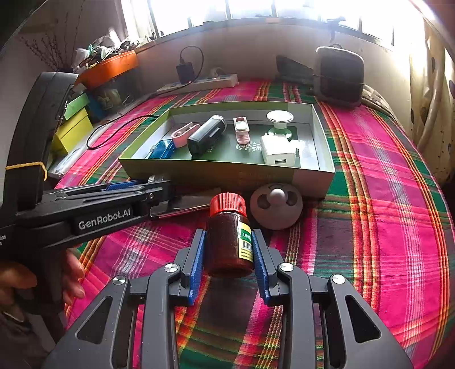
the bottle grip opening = 3 cm
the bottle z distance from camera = 10 cm
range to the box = 16 cm
